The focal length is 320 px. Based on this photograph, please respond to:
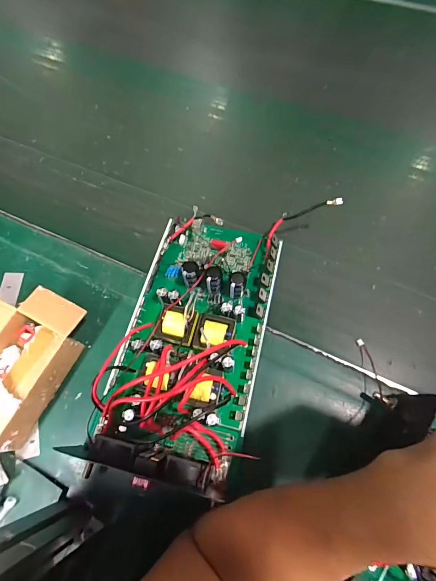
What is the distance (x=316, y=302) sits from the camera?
450 millimetres

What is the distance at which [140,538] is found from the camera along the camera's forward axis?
1.152 ft

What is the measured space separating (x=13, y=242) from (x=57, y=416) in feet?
0.930

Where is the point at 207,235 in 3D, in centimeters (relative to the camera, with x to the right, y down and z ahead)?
(-1.6, -8.6, 49.3)

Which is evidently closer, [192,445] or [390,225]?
[192,445]

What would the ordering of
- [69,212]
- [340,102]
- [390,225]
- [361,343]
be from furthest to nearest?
[340,102] > [69,212] > [390,225] > [361,343]

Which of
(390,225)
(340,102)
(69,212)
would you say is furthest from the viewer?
(340,102)

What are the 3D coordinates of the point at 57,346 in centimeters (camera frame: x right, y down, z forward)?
(-19.4, 6.9, 38.3)

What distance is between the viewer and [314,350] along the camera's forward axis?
417mm

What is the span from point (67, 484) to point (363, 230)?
21.95 inches

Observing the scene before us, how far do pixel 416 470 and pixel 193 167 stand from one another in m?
0.521

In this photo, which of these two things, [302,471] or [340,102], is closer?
[302,471]

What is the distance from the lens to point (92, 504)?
0.370 meters

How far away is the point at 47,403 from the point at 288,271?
371mm

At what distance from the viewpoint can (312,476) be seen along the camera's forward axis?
366mm

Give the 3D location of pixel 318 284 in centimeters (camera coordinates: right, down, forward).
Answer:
(14.5, -0.9, 45.4)

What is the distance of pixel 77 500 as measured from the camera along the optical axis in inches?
14.56

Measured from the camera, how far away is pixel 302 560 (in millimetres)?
210

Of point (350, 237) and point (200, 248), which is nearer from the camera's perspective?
point (200, 248)

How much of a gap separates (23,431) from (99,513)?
0.438 feet

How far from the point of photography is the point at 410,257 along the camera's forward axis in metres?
0.436

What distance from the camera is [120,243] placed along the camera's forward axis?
0.498 meters

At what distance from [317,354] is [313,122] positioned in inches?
18.80
